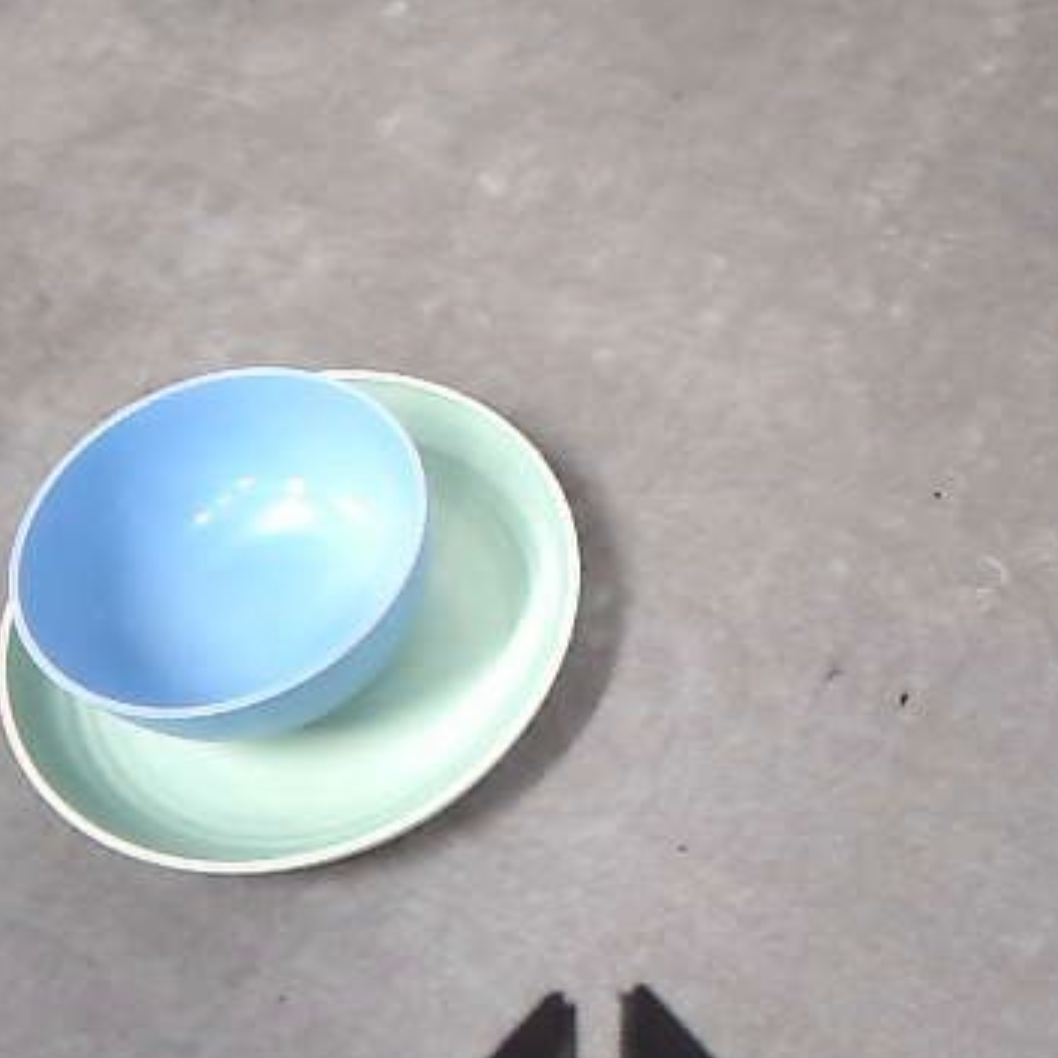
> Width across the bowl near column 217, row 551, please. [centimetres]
13.3 centimetres
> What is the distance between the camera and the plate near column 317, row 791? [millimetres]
437 millimetres
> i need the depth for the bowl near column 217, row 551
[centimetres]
47.5 centimetres
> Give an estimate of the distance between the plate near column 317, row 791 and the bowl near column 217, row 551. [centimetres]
10.0 centimetres
